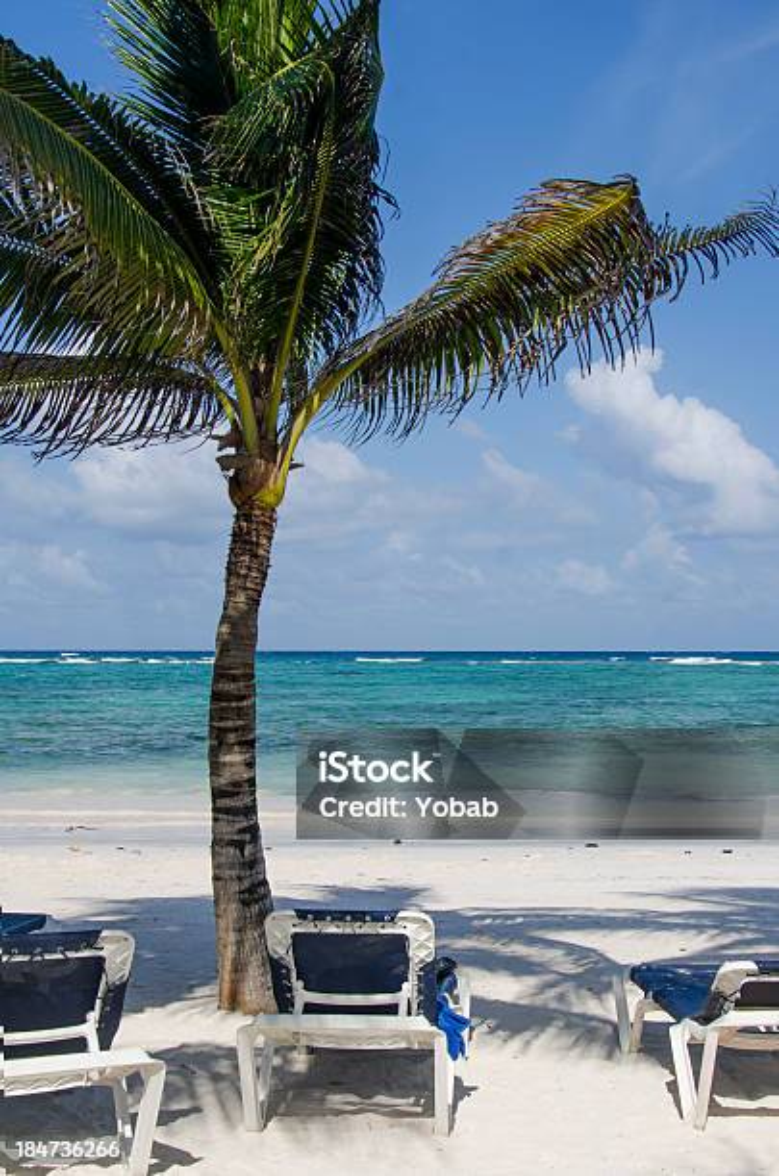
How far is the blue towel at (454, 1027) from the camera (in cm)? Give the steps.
Edge pixels: (441, 993), (466, 1058)
True size: about 27.9 cm
Apparent size = sqrt((466 - 441)^2 + (1058 - 993)^2) = 70 px
Focal length: about 1260 px
Distance from the camera = focal length * true size / apparent size = 1260 * 27.9 / 70 = 502.2 cm
